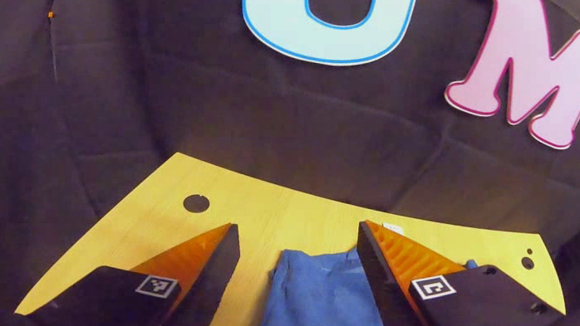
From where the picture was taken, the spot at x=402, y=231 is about 54 centimeters away.
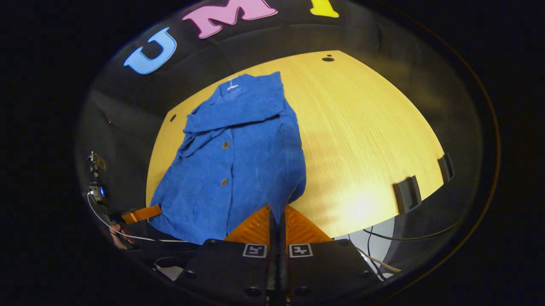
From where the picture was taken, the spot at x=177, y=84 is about 50 centimeters away.
